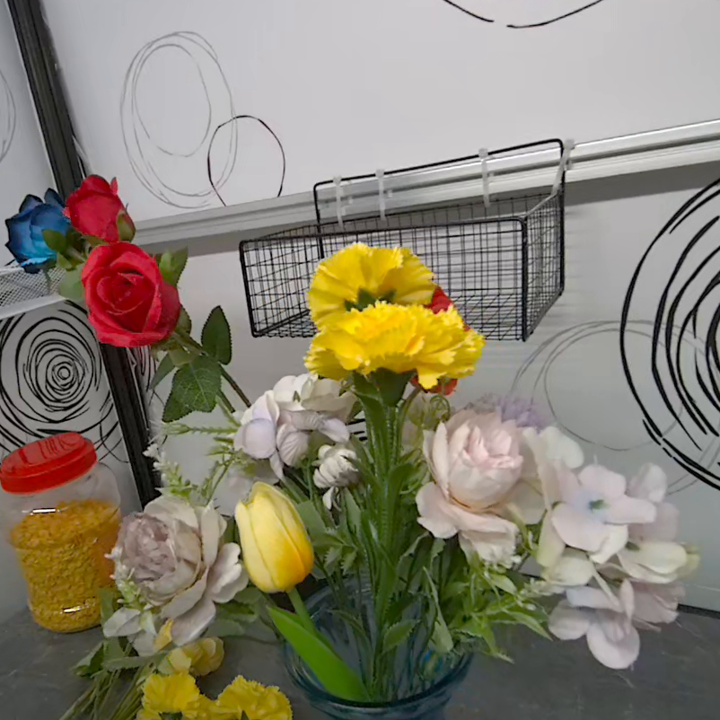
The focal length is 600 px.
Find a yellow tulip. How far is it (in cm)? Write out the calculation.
Location: (278, 558)
Opposite edges: (241, 548), (303, 525)
Span in the image = √((303 - 241)² + (548 - 525)²) = 66 px
Actual span ≈ 3.0 cm
Depth = focal length · actual span / span in the image = 600 · 3.0 / 66 = 27.3 cm
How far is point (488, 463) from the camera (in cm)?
25.9
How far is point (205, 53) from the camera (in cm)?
72.8
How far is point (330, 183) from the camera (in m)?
0.66
